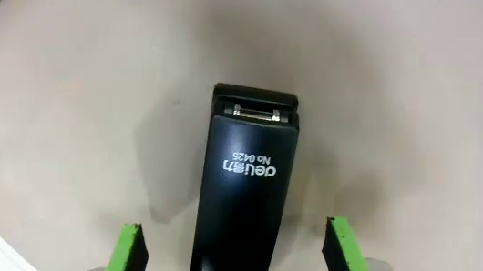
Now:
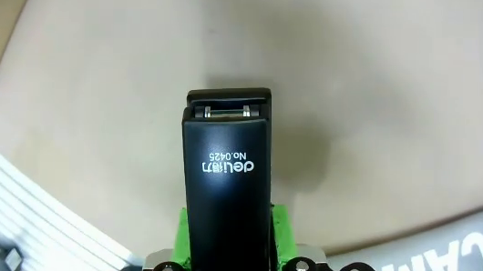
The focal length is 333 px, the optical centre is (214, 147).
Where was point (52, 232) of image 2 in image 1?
[0, 243]
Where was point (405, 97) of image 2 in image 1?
[375, 194]
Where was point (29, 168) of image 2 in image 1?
out of view
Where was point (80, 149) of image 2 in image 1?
[25, 193]
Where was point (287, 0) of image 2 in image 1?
[264, 78]
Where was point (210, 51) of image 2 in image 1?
[169, 121]
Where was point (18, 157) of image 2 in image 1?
out of view
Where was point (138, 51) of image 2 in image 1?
[91, 107]
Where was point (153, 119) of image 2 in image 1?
[101, 180]
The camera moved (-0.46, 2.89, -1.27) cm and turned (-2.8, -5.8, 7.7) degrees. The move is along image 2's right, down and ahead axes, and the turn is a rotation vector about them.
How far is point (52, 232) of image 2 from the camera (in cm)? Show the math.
Same point in image 1: (0, 243)
Lens distortion: too large to triangulate
Estimated depth ~ 43.8 cm
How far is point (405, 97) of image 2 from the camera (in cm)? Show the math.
Same point in image 1: (375, 194)
Lens distortion: too large to triangulate
Estimated depth ~ 14.6 cm
